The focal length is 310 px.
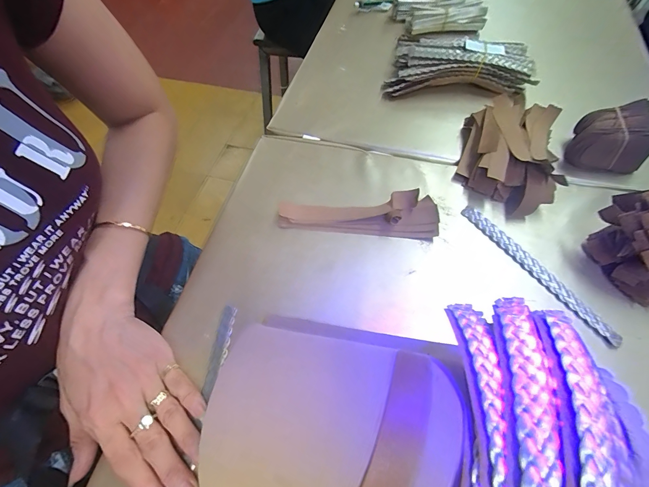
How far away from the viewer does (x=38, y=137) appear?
0.591 feet

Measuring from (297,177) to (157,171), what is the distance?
5.85 inches

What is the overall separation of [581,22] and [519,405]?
0.676 meters

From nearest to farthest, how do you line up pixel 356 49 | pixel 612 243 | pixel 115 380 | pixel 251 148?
pixel 115 380
pixel 612 243
pixel 356 49
pixel 251 148

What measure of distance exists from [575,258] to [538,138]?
0.141 meters

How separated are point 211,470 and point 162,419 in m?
0.105

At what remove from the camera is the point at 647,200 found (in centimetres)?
25.0

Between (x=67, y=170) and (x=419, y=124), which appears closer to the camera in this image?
(x=67, y=170)

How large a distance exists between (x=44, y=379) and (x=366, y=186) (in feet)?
1.136

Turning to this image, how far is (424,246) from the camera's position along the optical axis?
0.314 meters

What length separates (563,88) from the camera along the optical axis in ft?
2.417

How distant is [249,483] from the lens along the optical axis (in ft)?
0.493

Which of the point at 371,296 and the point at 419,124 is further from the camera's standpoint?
the point at 419,124

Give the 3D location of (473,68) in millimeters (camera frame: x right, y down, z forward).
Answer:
(188, -221, 392)

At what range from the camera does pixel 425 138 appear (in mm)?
390

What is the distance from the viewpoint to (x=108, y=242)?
10.83 inches

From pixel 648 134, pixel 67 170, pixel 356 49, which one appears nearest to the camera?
pixel 67 170

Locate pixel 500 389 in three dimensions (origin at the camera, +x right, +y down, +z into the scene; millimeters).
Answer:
(82, 68, 144)

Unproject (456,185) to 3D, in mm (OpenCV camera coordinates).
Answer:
(147, -65, 347)

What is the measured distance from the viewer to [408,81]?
0.416 m

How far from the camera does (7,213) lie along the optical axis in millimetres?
170

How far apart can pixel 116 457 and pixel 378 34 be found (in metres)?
0.606

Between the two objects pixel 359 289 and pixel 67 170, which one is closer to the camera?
pixel 67 170
